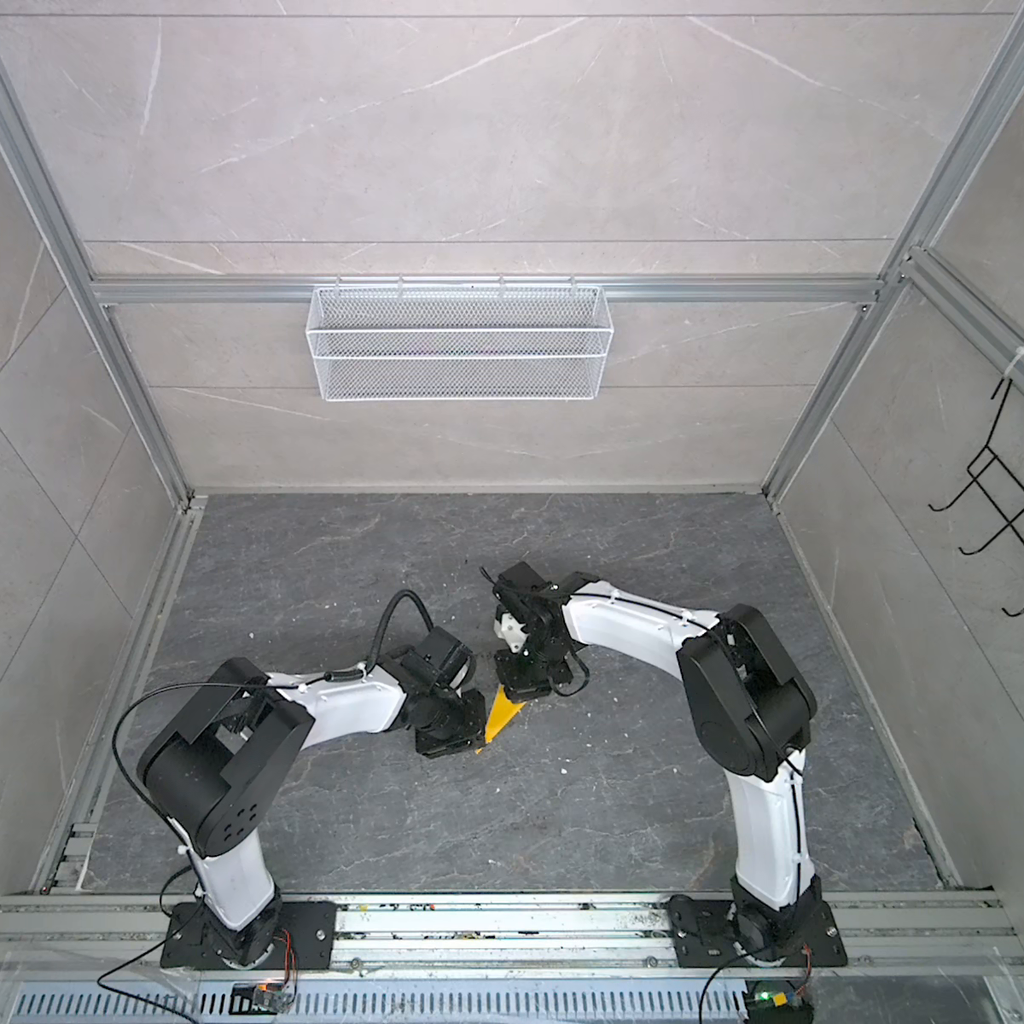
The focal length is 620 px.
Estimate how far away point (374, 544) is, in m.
1.16
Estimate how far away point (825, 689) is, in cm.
96.6
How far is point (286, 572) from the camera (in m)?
1.11
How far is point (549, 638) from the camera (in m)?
0.77
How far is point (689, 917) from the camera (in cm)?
75.6
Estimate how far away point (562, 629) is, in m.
0.73
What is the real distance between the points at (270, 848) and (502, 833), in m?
0.31
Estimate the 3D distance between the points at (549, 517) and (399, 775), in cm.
56.2
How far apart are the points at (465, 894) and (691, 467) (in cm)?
88.1
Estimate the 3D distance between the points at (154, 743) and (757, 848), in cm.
57.3
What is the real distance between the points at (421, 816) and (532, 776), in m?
0.16
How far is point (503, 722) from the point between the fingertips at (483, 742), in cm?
4.5
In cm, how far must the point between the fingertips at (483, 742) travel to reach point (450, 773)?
6.4
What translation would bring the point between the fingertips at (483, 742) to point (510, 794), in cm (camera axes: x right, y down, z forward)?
3.5, 5.8, -4.4
